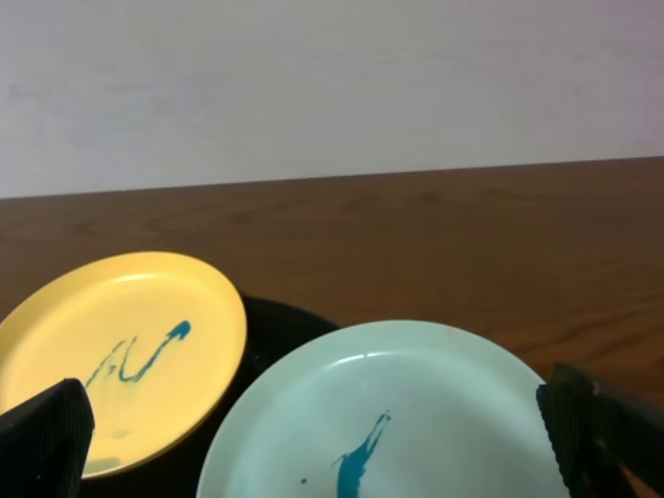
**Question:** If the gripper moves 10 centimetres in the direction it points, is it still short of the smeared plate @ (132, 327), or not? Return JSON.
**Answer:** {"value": true}

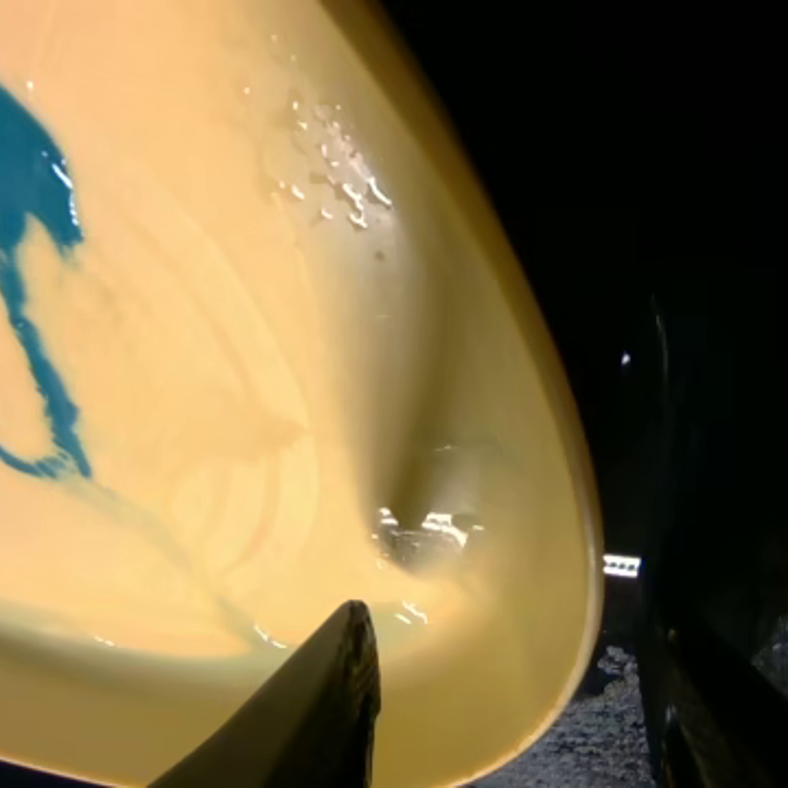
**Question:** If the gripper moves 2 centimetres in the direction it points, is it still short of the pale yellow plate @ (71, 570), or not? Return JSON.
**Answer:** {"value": true}

